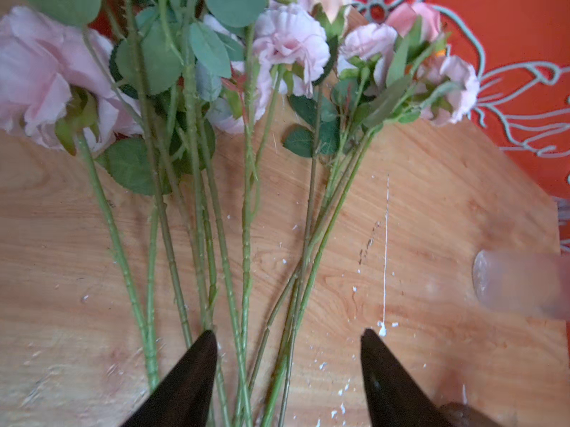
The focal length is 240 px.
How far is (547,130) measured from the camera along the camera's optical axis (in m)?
0.43

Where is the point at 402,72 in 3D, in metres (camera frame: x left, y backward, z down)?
(-0.122, -0.243, -0.138)

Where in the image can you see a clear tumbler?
(531, 288)

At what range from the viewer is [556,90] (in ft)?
1.21

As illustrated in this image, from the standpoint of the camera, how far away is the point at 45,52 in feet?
0.36

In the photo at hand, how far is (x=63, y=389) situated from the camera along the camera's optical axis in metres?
0.15

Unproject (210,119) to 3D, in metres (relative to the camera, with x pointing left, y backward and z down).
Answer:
(0.058, -0.184, -0.069)

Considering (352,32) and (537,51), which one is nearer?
(352,32)

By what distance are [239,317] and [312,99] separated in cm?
21.4

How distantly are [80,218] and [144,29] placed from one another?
0.12m

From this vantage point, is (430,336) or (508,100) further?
(508,100)

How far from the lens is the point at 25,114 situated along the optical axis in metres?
0.11

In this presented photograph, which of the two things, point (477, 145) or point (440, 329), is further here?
point (477, 145)

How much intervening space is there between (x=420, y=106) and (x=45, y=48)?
316mm

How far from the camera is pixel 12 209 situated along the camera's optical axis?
14.4 centimetres

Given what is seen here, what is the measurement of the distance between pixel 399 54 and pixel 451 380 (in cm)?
37.1

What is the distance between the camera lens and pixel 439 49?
0.27 meters

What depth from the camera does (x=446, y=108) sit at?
0.870ft
